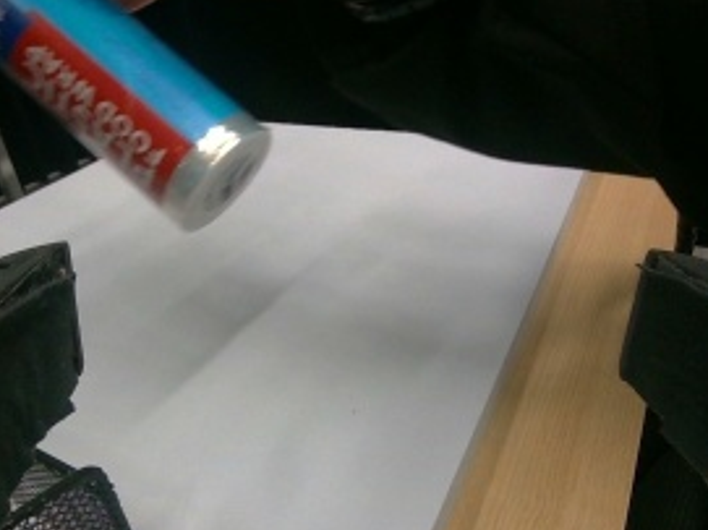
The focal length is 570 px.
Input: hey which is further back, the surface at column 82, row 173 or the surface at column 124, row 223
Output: The surface at column 82, row 173.
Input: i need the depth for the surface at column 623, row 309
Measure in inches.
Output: 13.6 inches.
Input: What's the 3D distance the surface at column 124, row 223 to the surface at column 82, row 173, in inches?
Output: 6.6 inches.
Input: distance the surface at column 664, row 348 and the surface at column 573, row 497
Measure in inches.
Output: 7.2 inches.
